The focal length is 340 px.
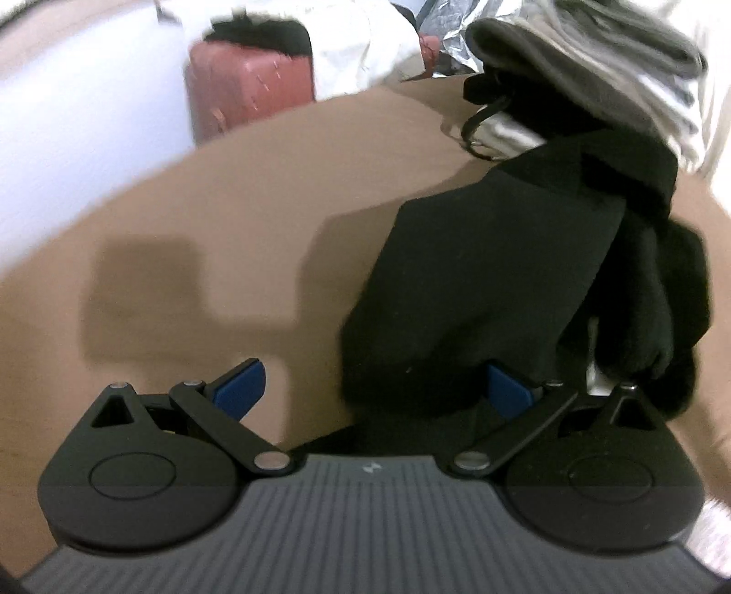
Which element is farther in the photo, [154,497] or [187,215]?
[187,215]

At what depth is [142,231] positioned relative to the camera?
0.262 m

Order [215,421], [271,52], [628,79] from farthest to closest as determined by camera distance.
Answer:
[271,52]
[628,79]
[215,421]

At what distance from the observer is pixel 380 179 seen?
32.8 centimetres

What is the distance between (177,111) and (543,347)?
0.723 meters

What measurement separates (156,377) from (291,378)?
3.81 inches

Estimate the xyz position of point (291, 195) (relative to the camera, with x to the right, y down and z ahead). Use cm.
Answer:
(-7.6, -8.3, 30.3)

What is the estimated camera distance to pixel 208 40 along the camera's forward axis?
1.359 feet

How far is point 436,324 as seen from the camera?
0.169 m

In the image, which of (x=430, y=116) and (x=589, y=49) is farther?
(x=430, y=116)

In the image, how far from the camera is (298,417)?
192 millimetres

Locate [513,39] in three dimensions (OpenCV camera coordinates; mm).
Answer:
(155, -269, 275)

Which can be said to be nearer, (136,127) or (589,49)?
(589,49)

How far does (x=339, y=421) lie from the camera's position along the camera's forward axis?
19.2 centimetres

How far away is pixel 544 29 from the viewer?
10.61 inches

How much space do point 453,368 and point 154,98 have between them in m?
0.695

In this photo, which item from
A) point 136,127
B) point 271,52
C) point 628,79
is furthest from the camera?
point 136,127

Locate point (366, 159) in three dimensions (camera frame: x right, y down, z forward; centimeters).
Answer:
(-0.7, -13.3, 34.5)

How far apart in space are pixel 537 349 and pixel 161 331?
0.244m

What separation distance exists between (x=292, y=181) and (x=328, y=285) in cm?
12.8

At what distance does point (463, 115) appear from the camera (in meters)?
0.430

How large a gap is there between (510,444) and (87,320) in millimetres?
299

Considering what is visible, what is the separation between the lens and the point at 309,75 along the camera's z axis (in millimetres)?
420
